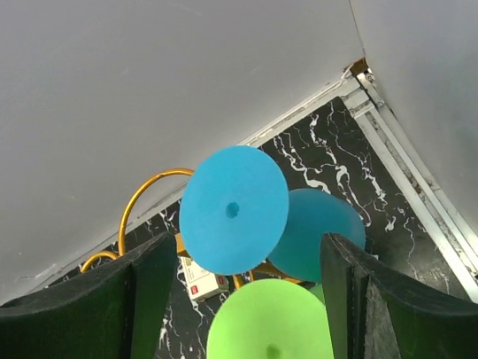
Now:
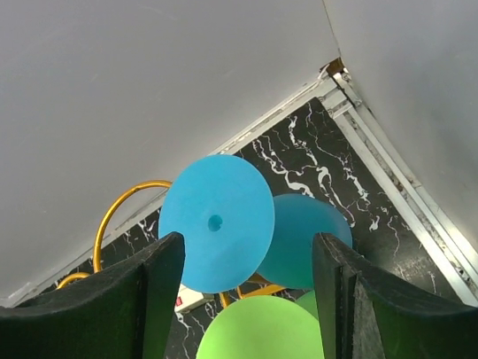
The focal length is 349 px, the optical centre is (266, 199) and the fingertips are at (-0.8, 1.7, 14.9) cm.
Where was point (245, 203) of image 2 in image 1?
[262, 192]
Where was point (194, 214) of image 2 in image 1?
[213, 200]
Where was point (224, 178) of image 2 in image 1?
[243, 168]
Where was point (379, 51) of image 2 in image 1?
[402, 53]
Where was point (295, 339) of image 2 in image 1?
[301, 321]
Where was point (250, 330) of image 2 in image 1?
[258, 311]
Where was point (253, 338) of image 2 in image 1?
[261, 318]
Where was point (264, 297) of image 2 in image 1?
[274, 280]
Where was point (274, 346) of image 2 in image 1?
[282, 326]
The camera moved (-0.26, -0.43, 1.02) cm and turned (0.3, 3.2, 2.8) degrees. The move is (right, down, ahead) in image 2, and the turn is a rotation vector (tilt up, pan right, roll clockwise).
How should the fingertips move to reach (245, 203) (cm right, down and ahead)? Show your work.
In image 1: (262, 192)
Lens distortion: small
With the camera's turn undone = (262, 192) rotated by (-0.3, -3.2, -2.8) degrees = (242, 194)
Shift in y = 194 − 203 = -9 px, too small to triangulate
Depth by eye ≈ 18.1 cm
Right of the camera = (x − centre x) × depth / focal length = (245 − 266) × 18.1 / 349 = -1.1 cm
Down from the camera = (y − centre y) × depth / focal length = (203 − 199) × 18.1 / 349 = 0.2 cm
Offset = (right, down, depth) − fingertips = (-1.1, 0.2, 18.1) − (-0.8, 1.7, 14.9) = (-0.3, -1.5, 3.2) cm
Between the fingers? no
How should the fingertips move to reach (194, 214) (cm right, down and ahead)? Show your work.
In image 1: (213, 200)
Lens distortion: small
With the camera's turn undone = (213, 200) rotated by (-0.3, -3.2, -2.8) degrees = (193, 205)
Shift in y = 205 − 214 = -9 px, too small to triangulate
Depth by eye ≈ 19.6 cm
Right of the camera = (x − centre x) × depth / focal length = (194 − 266) × 19.6 / 349 = -4.0 cm
Down from the camera = (y − centre y) × depth / focal length = (214 − 199) × 19.6 / 349 = 0.8 cm
Offset = (right, down, depth) − fingertips = (-4.0, 0.8, 19.6) − (-0.8, 1.7, 14.9) = (-3.2, -0.9, 4.7) cm
Between the fingers? no
